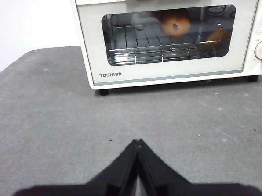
**Question:** does the gripper need to shift right to line up with the oven at x=178, y=74
**Answer:** yep

**Question:** How far ahead, along the approach direction, is the oven at x=178, y=74 from the gripper fingers? Tell me briefly.
**Answer:** I'd say 10.9 inches.

